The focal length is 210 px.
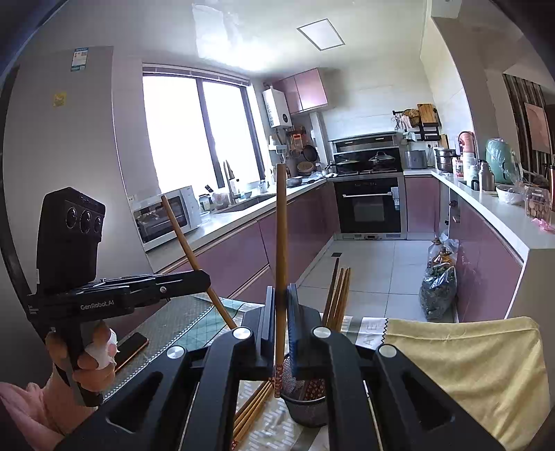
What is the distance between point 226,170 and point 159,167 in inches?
22.04

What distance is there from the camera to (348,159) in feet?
8.00

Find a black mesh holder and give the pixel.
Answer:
(305, 406)

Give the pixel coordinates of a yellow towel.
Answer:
(461, 364)

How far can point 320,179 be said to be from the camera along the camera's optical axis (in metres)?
2.29

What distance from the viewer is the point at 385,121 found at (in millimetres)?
2179

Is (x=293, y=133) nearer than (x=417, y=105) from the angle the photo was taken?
No

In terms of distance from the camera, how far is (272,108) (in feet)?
7.51

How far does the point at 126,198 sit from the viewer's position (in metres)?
0.58

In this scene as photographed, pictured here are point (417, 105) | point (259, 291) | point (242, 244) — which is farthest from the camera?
point (417, 105)

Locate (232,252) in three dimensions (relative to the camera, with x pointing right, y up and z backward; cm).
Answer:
(-25.4, -6.5, -114.7)

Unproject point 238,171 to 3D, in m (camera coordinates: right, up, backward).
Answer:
(-0.443, 0.762, -2.234)

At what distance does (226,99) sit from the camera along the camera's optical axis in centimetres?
198.4

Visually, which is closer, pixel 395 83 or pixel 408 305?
pixel 408 305

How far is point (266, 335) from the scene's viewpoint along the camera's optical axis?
8.0cm

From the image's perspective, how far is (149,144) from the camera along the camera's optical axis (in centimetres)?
119.6

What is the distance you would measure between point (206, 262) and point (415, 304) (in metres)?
1.40

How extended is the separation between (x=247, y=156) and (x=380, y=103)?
6.143ft

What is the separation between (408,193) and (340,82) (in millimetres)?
1753
